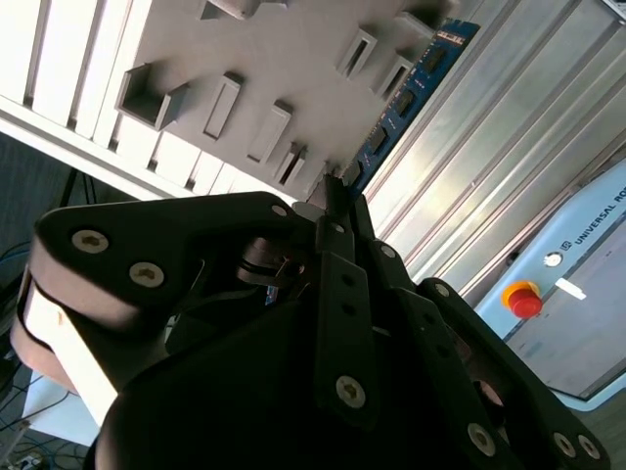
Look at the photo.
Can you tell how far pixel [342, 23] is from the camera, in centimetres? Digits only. 30.0
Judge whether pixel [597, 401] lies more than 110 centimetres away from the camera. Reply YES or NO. NO
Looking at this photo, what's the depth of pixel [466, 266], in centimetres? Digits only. 41.9
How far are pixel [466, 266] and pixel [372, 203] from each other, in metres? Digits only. 0.131
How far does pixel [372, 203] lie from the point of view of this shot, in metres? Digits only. 0.385
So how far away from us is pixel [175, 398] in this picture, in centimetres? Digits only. 6.0
